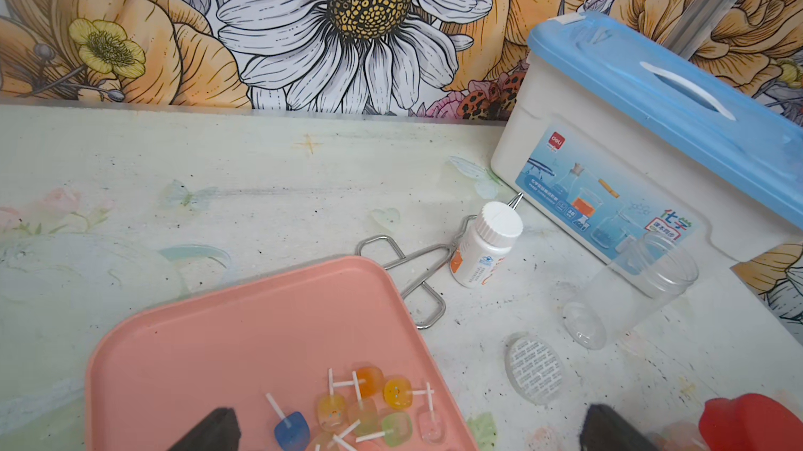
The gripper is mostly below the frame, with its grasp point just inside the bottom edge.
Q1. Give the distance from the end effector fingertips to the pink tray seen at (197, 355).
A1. About 23.7 centimeters.

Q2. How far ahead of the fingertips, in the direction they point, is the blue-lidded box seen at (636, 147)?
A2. About 30.7 centimeters.

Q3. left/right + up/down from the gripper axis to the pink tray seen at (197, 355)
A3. Left: 16.1 centimeters, then down: 11.1 centimeters.

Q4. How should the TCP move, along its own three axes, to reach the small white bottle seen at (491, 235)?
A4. Right: 7.0 centimeters, then down: 6.7 centimeters, then forward: 22.7 centimeters.

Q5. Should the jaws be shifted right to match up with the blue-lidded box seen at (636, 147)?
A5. Yep.

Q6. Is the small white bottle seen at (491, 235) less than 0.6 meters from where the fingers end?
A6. Yep.

